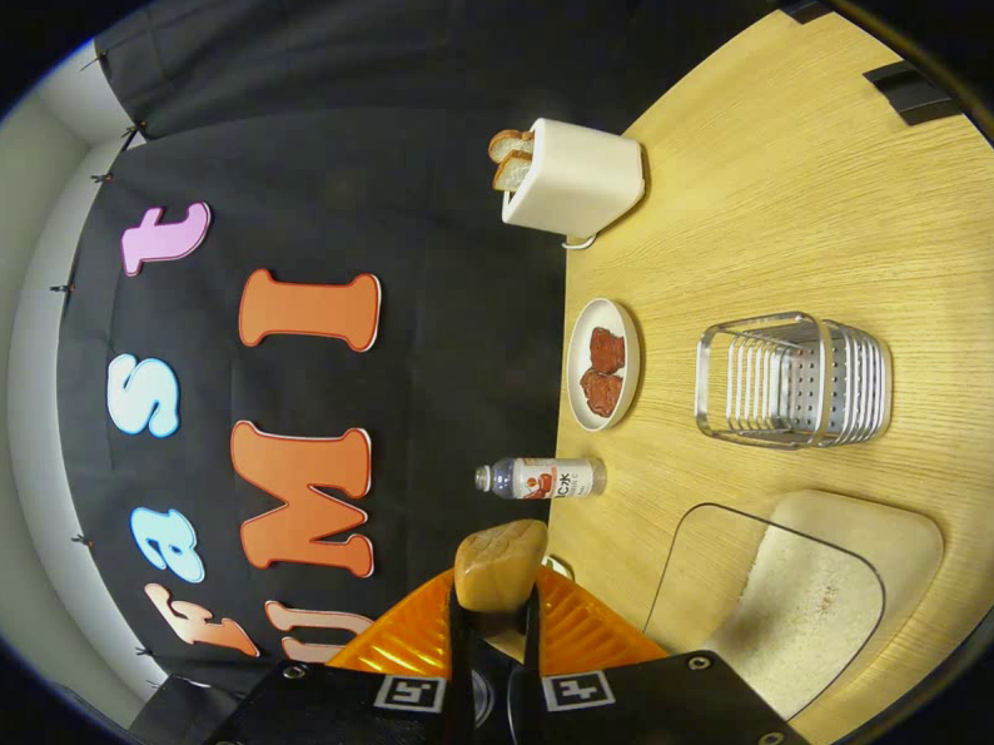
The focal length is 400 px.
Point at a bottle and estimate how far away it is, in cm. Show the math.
Pixel: (542, 477)
Opposite edges: (475, 479), (602, 479)
Apparent size = 602 − 475 = 127 px
Actual size ≈ 18.8 cm
Distance = focal length × actual size ÷ apparent size = 400 × 18.8 ÷ 127 = 59.2 cm
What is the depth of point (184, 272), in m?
0.661
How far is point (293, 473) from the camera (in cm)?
73.3
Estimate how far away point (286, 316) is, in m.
0.717
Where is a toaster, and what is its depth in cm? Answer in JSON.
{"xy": [573, 179], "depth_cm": 42.1}
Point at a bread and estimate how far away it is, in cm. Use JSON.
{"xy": [502, 565], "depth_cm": 10.5}
